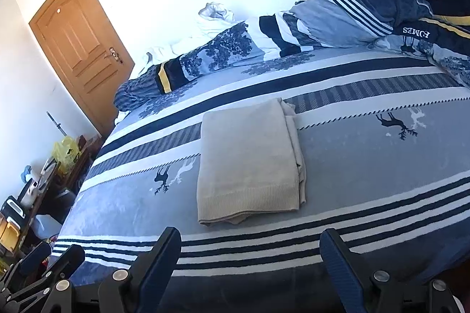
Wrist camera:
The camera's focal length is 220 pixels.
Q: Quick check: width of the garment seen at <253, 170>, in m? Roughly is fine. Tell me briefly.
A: Around 0.22 m, I'd say.
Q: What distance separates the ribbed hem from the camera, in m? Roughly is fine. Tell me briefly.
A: It's 0.39 m away.
